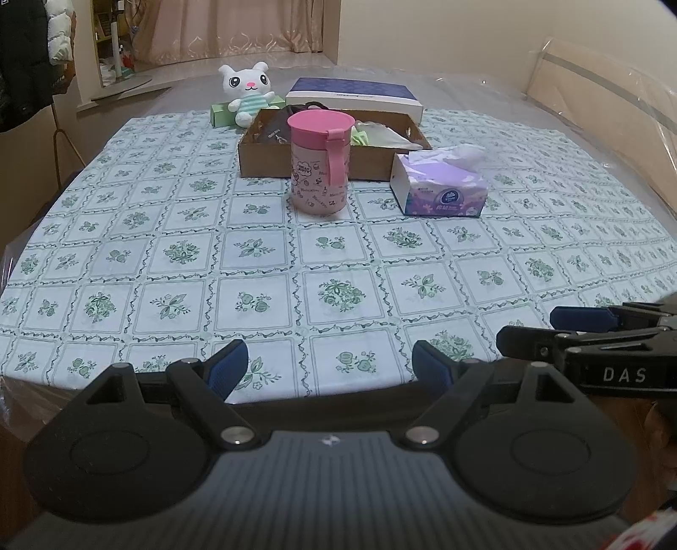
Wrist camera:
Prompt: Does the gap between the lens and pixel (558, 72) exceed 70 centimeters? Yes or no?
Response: Yes

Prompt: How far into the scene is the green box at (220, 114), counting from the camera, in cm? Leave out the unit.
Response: 69

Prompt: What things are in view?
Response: A pink cup, a purple tissue pack, a brown cardboard box, a blue and white box, a green box, a white toy animal, a patterned tablecloth, a curtain and black gripper parts.

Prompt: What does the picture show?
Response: A black gripper faces a table covered with a green and white floral cloth, with a pink cup, a tissue pack, boxes and a white toy on it.

